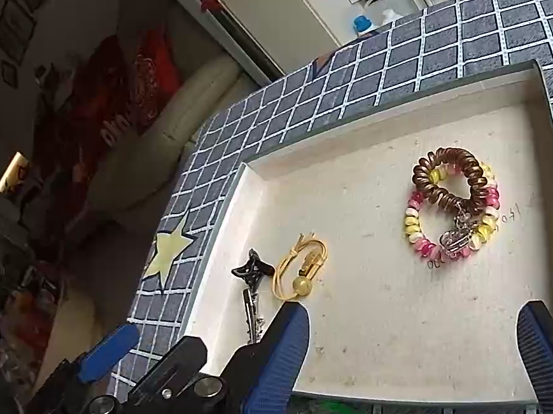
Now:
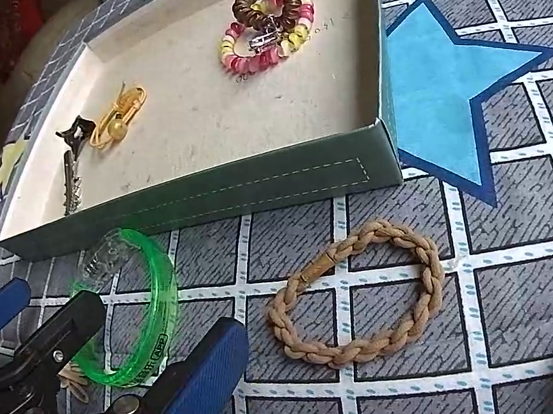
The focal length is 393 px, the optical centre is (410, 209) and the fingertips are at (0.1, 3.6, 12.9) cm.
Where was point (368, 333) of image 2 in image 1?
out of view
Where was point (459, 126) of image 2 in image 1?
out of view
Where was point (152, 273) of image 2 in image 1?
out of view
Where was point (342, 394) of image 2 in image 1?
out of view
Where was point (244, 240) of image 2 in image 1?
out of view
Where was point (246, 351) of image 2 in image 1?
out of view
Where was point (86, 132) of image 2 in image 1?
[264, 272]
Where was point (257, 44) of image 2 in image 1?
[447, 236]
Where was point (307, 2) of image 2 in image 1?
[491, 183]
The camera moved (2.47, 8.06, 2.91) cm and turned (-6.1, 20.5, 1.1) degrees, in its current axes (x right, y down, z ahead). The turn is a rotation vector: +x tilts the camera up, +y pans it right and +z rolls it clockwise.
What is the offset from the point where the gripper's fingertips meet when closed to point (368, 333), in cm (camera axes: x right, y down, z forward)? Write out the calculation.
In image 1: out of view, so can't triangulate
Depth by eye ≈ 12.5 cm
Right of the camera ≈ -1.4 cm
Down from the camera ≈ 4.1 cm
From the fingertips = (right, down, depth) - fingertips = (-1.4, 4.1, 12.5) - (0.1, 3.6, 12.9) = (-1.5, 0.5, -0.4) cm
Between the fingers? yes
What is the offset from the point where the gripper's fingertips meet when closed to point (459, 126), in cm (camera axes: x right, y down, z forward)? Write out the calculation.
In image 1: out of view, so can't triangulate
Depth by eye ≈ 15.5 cm
Right of the camera = (x - centre x) * depth / focal length = (459 - 410) * 15.5 / 393 = 1.9 cm
Down from the camera = (y - centre y) * depth / focal length = (126 - 209) * 15.5 / 393 = -3.3 cm
From the fingertips = (right, down, depth) - fingertips = (1.9, -3.3, 15.5) - (0.1, 3.6, 12.9) = (1.8, -6.9, 2.6) cm
Between the fingers? no
